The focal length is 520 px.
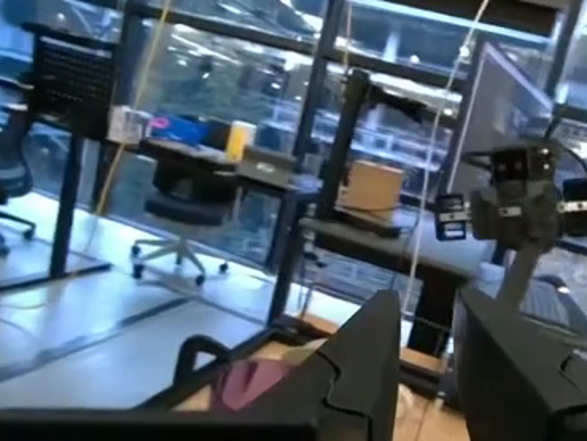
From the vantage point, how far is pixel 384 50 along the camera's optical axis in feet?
10.704

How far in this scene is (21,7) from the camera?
4.298 m

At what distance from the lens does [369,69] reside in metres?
3.302

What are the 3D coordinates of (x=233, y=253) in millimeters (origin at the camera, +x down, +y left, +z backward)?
(236, 406, -3734)

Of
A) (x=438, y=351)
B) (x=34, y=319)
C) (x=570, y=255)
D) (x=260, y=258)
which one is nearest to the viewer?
(x=438, y=351)

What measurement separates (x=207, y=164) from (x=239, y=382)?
1.999 m

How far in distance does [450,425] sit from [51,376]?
73.95 inches

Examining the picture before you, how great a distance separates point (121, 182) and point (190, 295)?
3.585 feet

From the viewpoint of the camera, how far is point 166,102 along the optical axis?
3.970 metres

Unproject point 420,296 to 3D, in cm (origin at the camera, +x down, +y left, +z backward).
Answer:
(18.6, -30.9, -122.0)

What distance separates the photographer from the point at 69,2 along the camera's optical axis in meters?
4.135

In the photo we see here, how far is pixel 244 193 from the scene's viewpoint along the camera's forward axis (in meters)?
3.631

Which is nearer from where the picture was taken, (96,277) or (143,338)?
(143,338)

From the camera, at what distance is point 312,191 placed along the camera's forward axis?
2217 mm

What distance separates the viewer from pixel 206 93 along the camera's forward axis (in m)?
3.846

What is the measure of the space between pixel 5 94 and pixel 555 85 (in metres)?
4.064

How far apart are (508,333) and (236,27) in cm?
388.6

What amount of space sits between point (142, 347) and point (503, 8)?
2.645 meters

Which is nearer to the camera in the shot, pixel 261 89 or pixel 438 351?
pixel 438 351

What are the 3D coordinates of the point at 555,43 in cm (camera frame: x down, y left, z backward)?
(-99.6, -146.6, -269.0)

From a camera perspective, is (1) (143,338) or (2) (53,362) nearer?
(2) (53,362)

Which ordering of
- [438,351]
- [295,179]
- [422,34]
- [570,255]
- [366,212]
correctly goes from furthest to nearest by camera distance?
[422,34]
[570,255]
[295,179]
[366,212]
[438,351]

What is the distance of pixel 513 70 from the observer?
1128 millimetres
